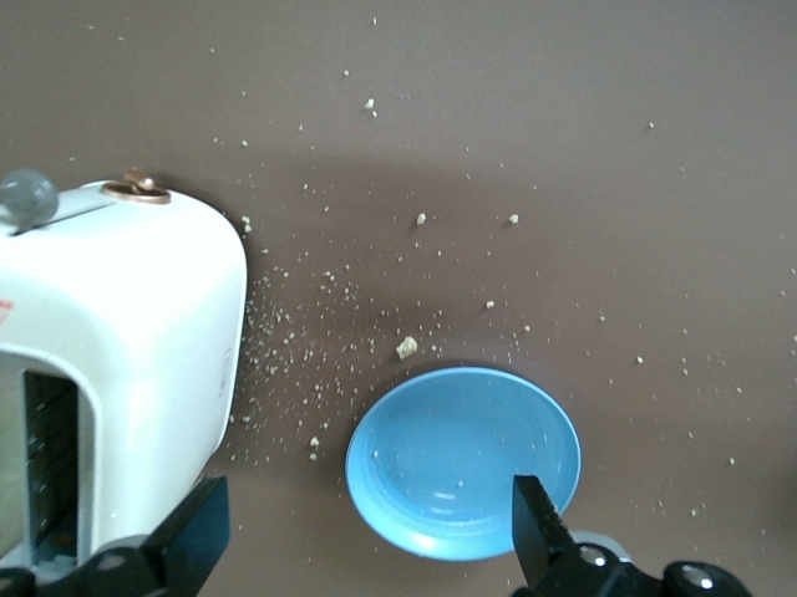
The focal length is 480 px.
Input: Looking at this frame, how far are the fingertips from the toaster at 122,289?
A) 1.5 inches
B) 3.0 inches
C) 5.7 inches
Output: C
Input: Is the gripper going to be short of the blue plate at 438,450 even after moving 4 inches in the direction it points?
A) No
B) Yes
Output: B
Input: Which direction and how far sideways to align the fingertips with the blue plate at 438,450?
A) right by 1.6 inches
B) left by 1.6 inches
Output: A
